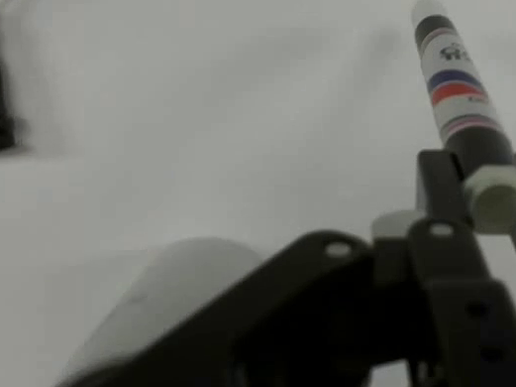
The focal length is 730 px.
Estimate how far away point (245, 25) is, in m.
0.334
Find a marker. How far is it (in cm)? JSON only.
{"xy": [496, 186], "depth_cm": 15.2}
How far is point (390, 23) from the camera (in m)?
0.339
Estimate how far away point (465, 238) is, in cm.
12.7
